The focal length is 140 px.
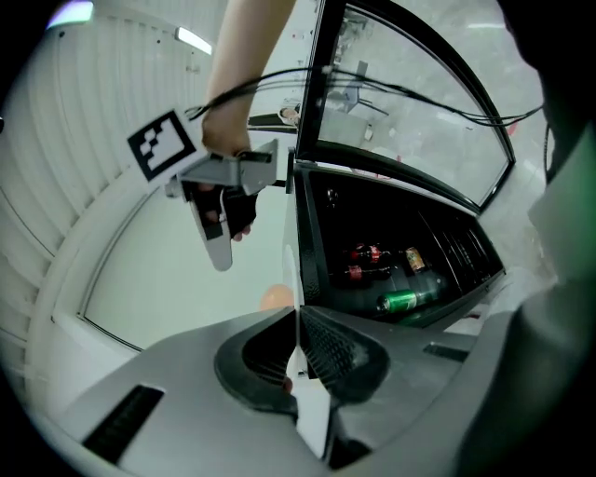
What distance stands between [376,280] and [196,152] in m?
0.59

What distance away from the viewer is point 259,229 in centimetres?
116.2

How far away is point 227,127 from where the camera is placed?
0.366 feet

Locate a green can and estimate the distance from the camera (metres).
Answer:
[407, 301], 0.387 metres

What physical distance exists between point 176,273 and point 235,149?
3.461ft

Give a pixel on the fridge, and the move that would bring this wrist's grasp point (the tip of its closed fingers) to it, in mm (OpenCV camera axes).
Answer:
[391, 252], offset (378, 12, 408)

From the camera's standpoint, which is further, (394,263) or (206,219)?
(394,263)

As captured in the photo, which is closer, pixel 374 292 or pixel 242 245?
pixel 374 292

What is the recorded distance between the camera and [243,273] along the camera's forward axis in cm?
87.0

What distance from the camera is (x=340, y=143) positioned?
0.28 metres

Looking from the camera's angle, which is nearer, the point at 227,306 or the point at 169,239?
the point at 227,306

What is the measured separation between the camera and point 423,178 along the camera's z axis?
0.33 m

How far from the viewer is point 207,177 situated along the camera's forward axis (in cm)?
10.3

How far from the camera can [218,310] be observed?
2.234 ft

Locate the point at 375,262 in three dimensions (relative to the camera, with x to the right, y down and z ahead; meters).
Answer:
(0.285, 0.092, 0.474)

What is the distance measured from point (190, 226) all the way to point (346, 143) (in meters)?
1.32

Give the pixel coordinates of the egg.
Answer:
(277,297)

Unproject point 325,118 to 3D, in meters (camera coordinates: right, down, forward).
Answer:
(0.057, -0.249, 0.241)

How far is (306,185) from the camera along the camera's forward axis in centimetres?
27.2

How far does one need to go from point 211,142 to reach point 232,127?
0.03 m
